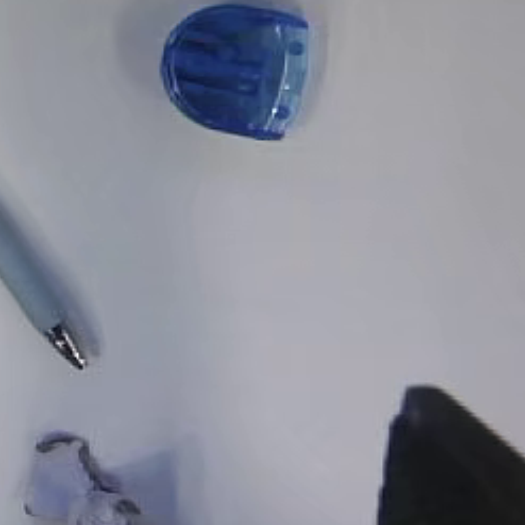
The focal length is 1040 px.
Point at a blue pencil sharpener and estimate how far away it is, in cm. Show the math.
Location: (236, 60)
Edge pixels: (164, 52), (305, 83)
Size in the image = sqrt((305 - 164)**2 + (83 - 52)**2) = 144 px
True size ~ 4.1 cm
Depth = focal length * true size / size in the image = 1040 * 4.1 / 144 = 29.6 cm
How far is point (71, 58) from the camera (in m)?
0.31
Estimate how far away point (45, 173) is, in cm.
32.0
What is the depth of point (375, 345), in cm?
31.3
